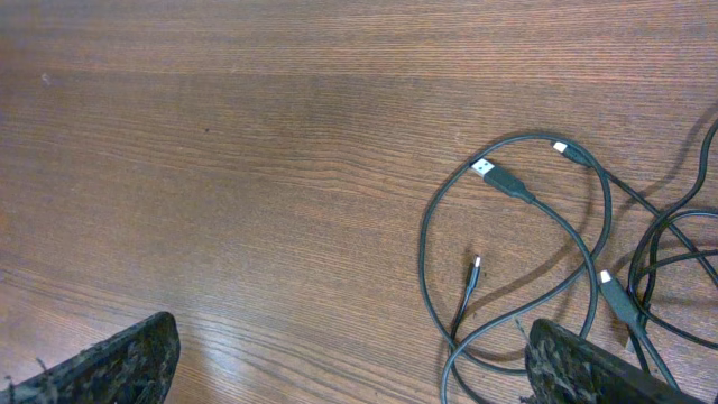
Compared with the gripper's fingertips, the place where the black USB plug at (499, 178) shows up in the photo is higher.
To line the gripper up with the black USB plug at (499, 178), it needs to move 4 in to the right.
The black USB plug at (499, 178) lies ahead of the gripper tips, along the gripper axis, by 7 in.
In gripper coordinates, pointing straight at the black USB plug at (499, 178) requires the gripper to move down.
